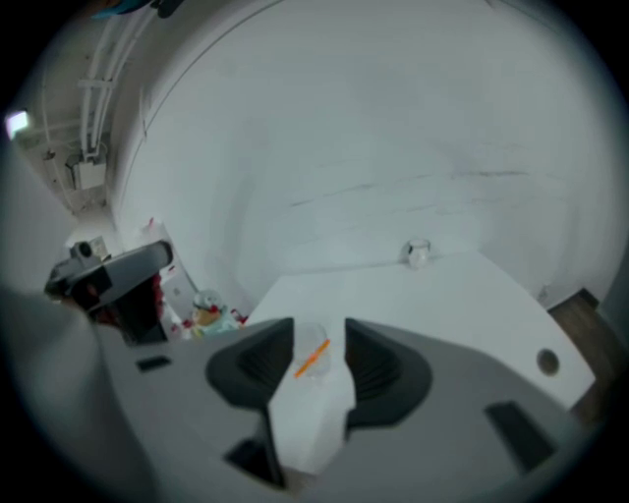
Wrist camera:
### Give me the depth of the cup at 312,333. In inches, please. Return JSON.
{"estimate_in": 13.0}

### Give me the depth of the surface at 199,161. In inches, please. Return JSON.
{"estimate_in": 23.9}

### Give me the depth of the surface at 255,278. In inches, please. Return JSON.
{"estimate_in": 32.0}

### Give me the depth of the surface at 420,282. In inches, please. Return JSON.
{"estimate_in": 16.6}

### Give me the depth of the surface at 402,133. In inches, please. Return JSON.
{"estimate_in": 14.7}

